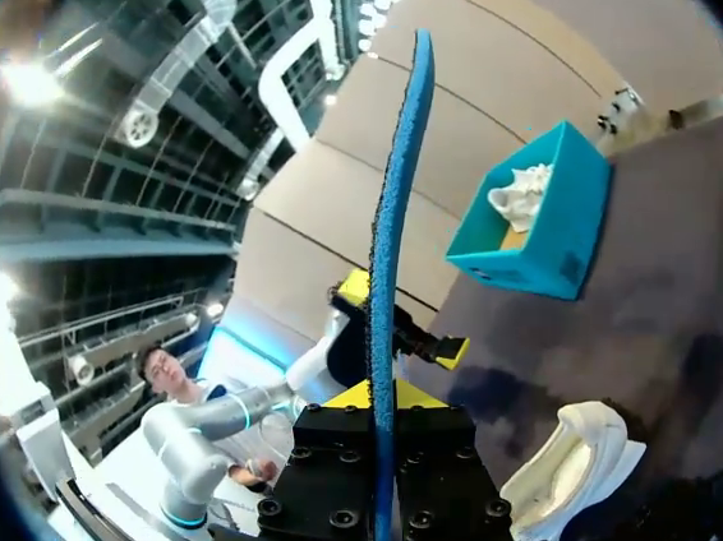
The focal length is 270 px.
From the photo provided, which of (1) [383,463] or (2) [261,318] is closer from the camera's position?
(1) [383,463]

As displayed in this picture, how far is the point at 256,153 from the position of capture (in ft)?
18.276

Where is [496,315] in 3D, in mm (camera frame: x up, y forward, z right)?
(-102, 553, 306)

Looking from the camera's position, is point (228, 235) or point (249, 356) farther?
point (228, 235)

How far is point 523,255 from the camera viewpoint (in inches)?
12.99

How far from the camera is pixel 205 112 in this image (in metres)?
3.469

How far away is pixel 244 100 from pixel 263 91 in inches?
28.10

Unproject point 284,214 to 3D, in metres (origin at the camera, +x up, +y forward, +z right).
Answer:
(0.353, 1.641, -0.494)

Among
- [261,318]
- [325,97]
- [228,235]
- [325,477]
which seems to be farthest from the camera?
[228,235]

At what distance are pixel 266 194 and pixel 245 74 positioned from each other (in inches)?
166.61

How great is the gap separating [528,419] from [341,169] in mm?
1828

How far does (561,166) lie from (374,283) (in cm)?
43.6

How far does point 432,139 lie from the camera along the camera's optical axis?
170.9 centimetres

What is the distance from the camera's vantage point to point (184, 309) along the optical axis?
238.02 inches

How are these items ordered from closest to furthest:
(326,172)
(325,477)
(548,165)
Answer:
(325,477), (548,165), (326,172)

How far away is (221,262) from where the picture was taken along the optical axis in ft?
22.297

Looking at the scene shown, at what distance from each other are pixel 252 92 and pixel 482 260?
5.859 meters

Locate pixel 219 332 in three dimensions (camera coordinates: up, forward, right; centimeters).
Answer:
(-46.8, 186.1, -112.4)

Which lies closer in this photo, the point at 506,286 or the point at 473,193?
the point at 506,286

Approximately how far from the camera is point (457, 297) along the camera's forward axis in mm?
816

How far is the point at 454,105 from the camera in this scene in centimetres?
158.2

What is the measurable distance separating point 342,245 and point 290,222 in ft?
1.195

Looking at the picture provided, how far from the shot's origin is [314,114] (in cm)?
574.0
